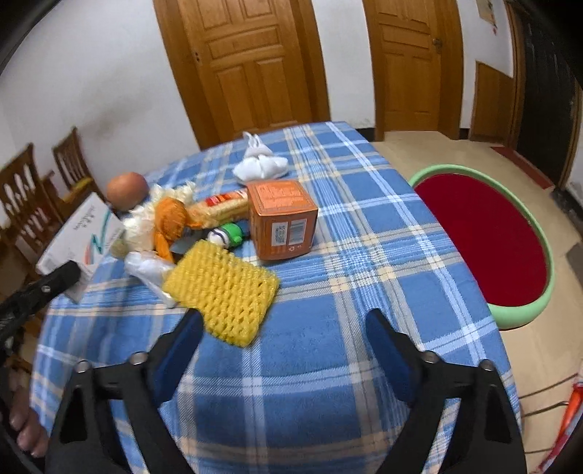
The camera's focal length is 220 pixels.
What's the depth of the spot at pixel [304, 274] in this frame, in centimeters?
17.2

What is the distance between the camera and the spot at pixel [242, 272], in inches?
6.3

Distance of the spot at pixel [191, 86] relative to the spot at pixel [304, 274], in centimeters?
166.9

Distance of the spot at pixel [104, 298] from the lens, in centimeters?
19.2

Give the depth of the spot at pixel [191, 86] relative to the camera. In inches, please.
45.8

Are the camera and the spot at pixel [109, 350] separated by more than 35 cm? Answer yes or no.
No.

